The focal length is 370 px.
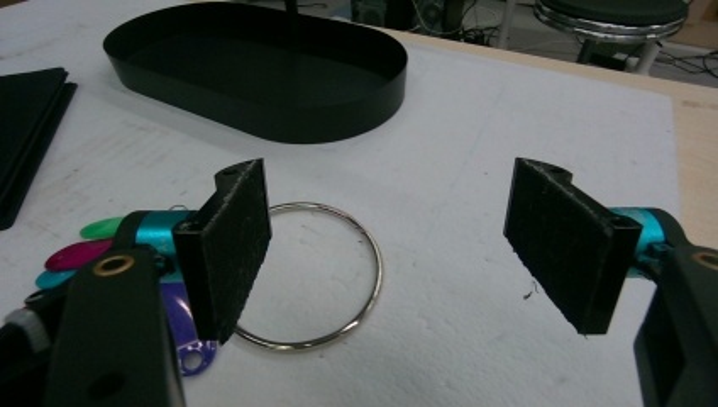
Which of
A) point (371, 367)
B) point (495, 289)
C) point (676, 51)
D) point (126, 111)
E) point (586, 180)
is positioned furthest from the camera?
point (676, 51)

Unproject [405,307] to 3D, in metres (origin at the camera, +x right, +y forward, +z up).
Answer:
(0.022, 0.172, -0.049)

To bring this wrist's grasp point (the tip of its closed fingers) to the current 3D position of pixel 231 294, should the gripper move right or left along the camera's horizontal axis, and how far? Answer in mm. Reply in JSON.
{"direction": "left", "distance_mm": 37}

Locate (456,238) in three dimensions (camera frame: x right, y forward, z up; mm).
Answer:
(53, 201, -19)

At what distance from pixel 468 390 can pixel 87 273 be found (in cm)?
13.7

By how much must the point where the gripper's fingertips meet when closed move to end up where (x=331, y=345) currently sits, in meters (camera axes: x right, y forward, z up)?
(-0.021, 0.047, -0.055)

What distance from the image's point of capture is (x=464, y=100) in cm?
30.5

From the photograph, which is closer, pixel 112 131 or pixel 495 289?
pixel 495 289

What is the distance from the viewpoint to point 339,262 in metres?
0.191

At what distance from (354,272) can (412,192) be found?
6.8 centimetres

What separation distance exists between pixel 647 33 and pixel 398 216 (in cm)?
90.5

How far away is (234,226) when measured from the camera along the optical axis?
0.086 m

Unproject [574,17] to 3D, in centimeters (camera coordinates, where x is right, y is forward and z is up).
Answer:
(48.3, 81.6, 41.3)

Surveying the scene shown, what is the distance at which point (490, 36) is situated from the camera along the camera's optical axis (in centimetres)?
195.5

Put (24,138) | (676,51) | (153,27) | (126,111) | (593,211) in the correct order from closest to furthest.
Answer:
(593,211) → (24,138) → (126,111) → (153,27) → (676,51)

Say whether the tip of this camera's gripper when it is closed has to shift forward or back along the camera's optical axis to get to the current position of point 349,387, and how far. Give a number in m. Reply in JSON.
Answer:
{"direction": "forward", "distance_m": 0.035}

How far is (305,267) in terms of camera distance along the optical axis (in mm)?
190

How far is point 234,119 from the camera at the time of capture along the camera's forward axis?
10.76 inches

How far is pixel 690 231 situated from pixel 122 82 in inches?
17.09

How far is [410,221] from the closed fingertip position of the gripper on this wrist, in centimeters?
10.0

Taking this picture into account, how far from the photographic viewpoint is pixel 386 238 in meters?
0.202

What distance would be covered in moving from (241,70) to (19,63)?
9.37 inches

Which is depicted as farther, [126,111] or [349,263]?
[126,111]

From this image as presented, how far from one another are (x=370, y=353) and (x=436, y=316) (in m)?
0.035

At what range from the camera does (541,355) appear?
0.155m

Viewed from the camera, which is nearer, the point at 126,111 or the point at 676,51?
the point at 126,111

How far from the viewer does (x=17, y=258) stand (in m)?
0.197
